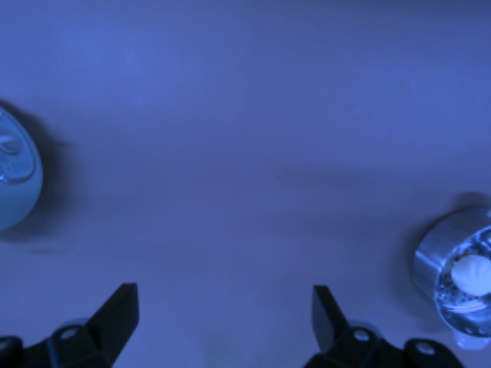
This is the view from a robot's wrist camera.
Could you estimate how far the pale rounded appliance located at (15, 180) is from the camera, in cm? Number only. 44.3
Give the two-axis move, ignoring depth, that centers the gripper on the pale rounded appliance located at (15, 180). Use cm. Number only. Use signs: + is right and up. (-33.6, +3.4)
